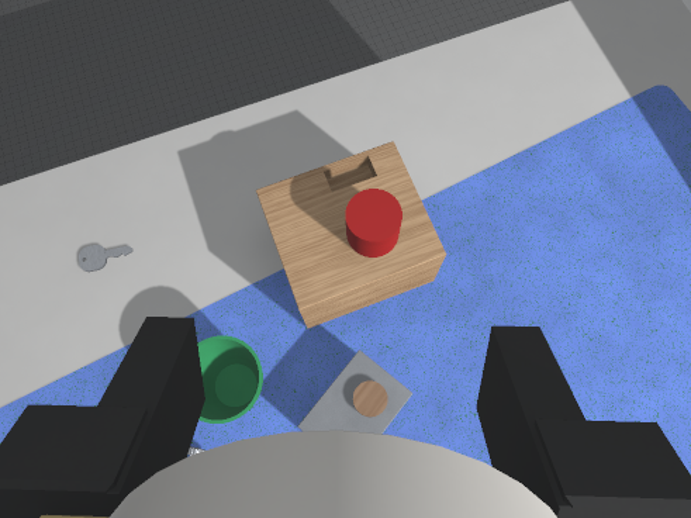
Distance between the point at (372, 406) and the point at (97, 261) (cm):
27.5
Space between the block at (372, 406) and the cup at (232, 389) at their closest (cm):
3.6
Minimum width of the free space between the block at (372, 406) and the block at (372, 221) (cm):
3.6
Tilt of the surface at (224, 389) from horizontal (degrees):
1
